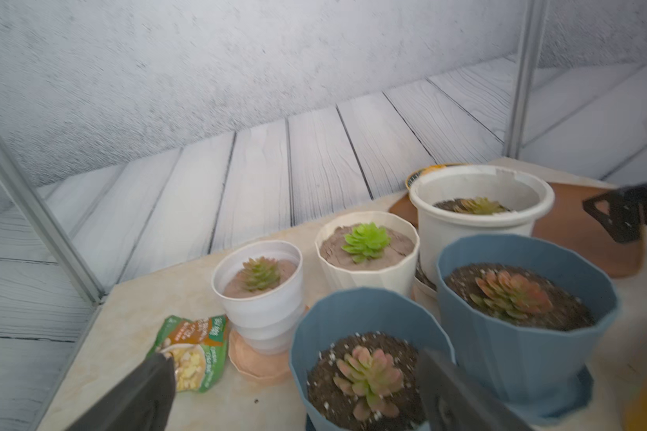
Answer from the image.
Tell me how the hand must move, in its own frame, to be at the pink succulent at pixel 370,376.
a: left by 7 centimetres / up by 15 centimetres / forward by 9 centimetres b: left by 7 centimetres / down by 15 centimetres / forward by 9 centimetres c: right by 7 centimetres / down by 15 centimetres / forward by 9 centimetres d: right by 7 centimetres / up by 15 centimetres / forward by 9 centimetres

c: right by 7 centimetres / down by 15 centimetres / forward by 9 centimetres

